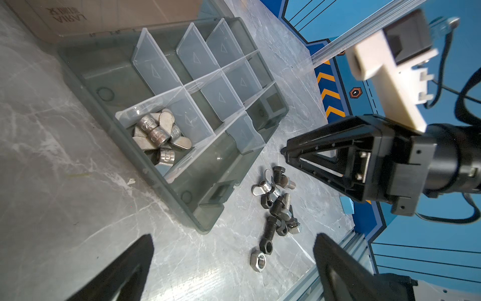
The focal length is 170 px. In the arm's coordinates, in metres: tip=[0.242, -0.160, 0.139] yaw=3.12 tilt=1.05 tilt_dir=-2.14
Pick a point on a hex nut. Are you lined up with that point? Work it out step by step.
Hex nut: pixel (258, 256)
Where the gripper would land if lowered straight down: (153, 233)
Error right in the picture ≈ 0.155 m
Error up in the picture ≈ -0.038 m
Picture right, in the arm's axes = (cos(yaw), sin(yaw)) = (cos(3.12), sin(3.12)) = (-1.000, 0.022)
Picture up, in the arm's axes = (-sin(yaw), cos(yaw)) = (-0.022, -1.000)
Move = error right × picture right + error up × picture up = 0.155 × (-1.000, 0.022) + (-0.038) × (-0.022, -1.000) = (-0.154, 0.041) m
Target = tip + move = (0.242, -0.160) + (-0.154, 0.041) = (0.088, -0.119) m
Length of the move = √((-0.154)² + 0.041²) = 0.159 m
Lined up (within 0.02 m)? 0.159 ≥ 0.02, so no
